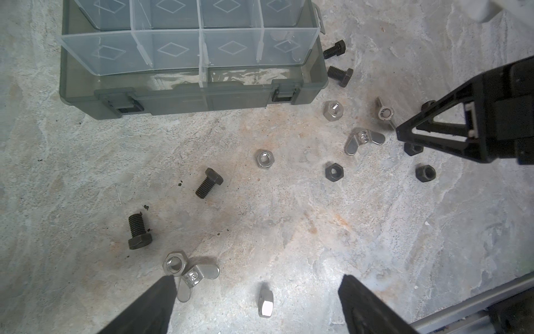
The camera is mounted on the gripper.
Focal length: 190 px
(1) Suppose the silver nut near (332, 113) is centered in the frame; which way should the camera turn to center the black screw near (141, 238) instead, left or right?
Solution: left
(2) Which image direction, left or right, takes a centred tool away from the black screw near (141, 238)?
Solution: right
(3) Leave the leftmost of the two items and take the other. Which one gets taken, the silver nut near (332, 113) or the black bolt near (214, 179)?
Solution: the silver nut
(4) In the camera's view, shifting the gripper which way, right or left, would narrow the sideways gap to the black bolt near (214, 179)?
Solution: left
